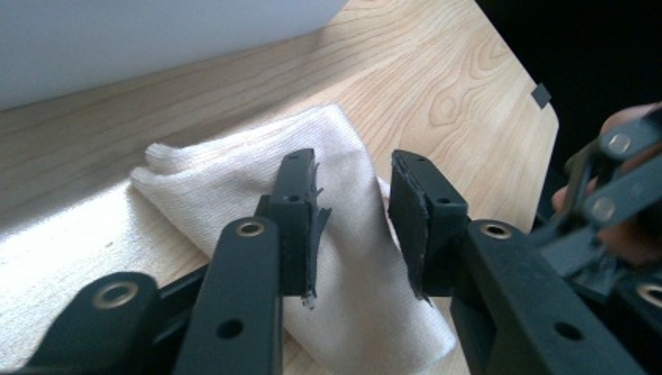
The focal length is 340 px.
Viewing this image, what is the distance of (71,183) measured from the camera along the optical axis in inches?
3.74

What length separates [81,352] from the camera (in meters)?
0.045

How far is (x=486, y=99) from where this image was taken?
0.282m

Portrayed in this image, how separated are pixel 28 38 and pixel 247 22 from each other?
0.225 feet

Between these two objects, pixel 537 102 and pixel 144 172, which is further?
pixel 537 102

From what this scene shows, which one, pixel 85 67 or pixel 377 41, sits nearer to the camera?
pixel 85 67

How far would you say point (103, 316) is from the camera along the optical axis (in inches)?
2.02

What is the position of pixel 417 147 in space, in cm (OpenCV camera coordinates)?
(5.0, -2.3, 19.8)

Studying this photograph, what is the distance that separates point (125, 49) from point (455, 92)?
220 mm

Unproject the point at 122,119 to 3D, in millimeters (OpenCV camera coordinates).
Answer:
(-68, -22, 110)

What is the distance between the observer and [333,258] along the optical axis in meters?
0.100

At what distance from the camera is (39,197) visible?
90 millimetres

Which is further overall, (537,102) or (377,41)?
(537,102)

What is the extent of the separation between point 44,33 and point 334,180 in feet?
0.247

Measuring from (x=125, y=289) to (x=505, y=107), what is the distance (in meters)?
0.320

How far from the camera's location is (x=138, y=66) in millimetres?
108

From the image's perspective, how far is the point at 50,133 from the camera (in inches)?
3.81
